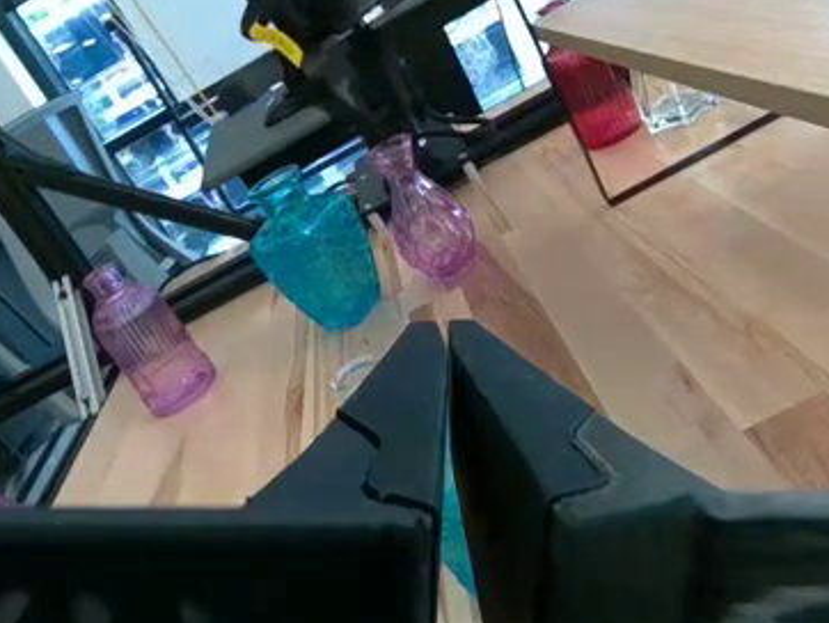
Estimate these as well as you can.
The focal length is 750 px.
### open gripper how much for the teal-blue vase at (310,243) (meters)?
0.084 meters

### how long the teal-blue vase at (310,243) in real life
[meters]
0.133 meters

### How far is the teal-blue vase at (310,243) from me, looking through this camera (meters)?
0.557 meters

